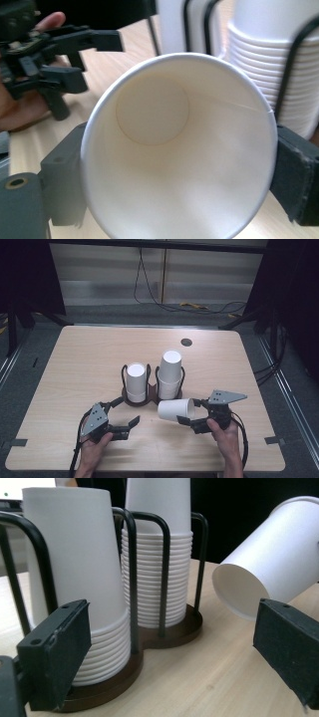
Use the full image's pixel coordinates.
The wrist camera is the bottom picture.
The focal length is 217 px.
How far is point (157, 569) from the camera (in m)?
0.209
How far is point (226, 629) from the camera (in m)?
0.259
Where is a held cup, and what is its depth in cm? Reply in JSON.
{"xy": [278, 558], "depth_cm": 14.9}
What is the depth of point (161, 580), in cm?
21.3
